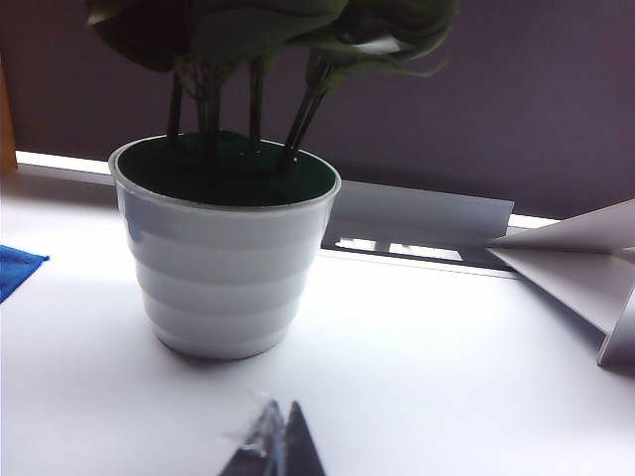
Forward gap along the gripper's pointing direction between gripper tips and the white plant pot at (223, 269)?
17.8 cm
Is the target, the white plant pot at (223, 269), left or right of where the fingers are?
left
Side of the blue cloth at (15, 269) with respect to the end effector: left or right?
left
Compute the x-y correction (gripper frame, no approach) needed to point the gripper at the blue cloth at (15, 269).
left 26.9 cm, down 13.9 cm
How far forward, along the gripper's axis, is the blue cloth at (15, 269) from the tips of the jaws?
27.2 cm
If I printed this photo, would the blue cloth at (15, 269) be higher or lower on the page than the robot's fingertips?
higher
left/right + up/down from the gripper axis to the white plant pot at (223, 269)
left 5.8 cm, down 7.7 cm
